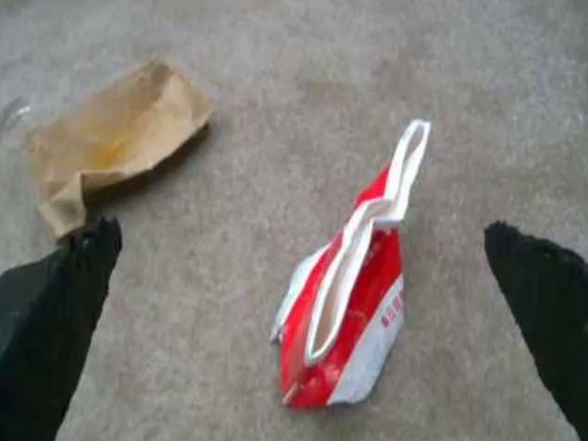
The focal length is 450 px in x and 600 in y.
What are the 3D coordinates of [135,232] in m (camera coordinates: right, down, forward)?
(-0.142, 0.008, 0.394)

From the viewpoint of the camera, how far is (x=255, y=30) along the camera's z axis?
0.591 meters

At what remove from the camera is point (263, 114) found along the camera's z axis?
0.477 meters

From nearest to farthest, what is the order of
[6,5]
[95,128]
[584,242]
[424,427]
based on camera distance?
1. [424,427]
2. [584,242]
3. [95,128]
4. [6,5]

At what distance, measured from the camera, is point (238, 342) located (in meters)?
0.317

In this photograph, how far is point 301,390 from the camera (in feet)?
0.898

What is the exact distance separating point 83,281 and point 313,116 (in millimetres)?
382

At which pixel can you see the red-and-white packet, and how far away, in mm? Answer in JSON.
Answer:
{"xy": [346, 300], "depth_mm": 227}

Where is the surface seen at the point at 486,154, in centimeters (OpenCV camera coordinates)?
(16.7, -4.3, 40.1)

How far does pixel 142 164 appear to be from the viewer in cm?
40.0

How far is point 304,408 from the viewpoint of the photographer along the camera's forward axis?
284mm

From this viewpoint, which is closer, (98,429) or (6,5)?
(98,429)

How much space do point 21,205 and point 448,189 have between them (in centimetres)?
40.6

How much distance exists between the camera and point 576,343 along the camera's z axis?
3.73 inches

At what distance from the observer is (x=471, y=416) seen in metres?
0.269

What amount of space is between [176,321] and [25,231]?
190 mm

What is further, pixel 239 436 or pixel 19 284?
pixel 239 436

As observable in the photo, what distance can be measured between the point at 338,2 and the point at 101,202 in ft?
1.205
